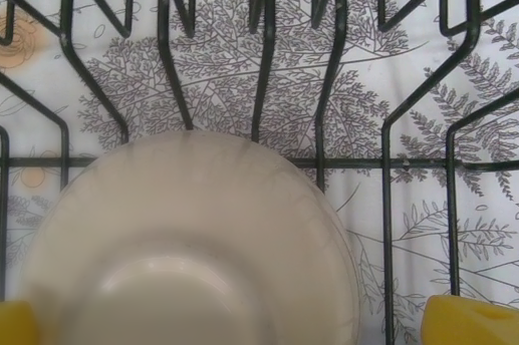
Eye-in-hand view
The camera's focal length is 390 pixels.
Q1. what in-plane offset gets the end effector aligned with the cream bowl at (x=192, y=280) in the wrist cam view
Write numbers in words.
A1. left one centimetre, up one centimetre

